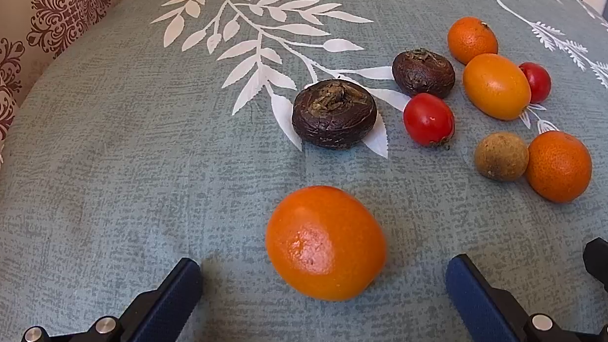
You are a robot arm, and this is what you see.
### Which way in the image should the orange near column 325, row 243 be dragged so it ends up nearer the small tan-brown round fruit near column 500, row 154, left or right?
right

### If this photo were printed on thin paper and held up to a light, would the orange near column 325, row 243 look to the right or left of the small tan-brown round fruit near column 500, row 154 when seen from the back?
right

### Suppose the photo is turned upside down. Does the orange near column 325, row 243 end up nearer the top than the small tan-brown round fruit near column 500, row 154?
yes

